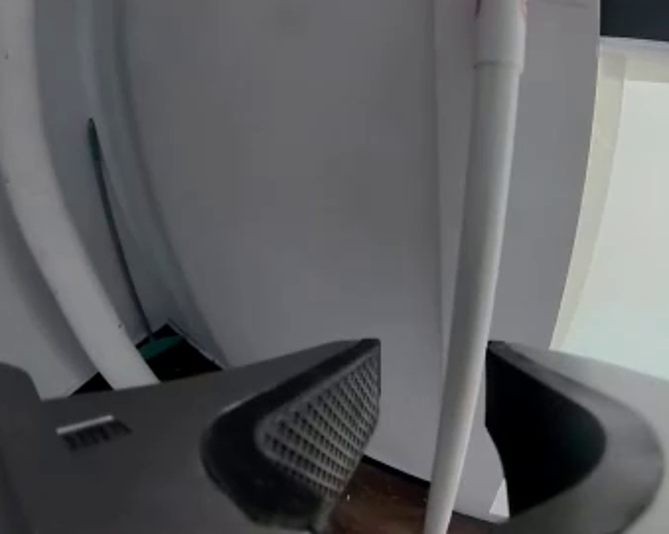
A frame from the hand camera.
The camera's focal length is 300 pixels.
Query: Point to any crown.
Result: not found
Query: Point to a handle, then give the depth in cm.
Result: column 484, row 178, 8.3 cm
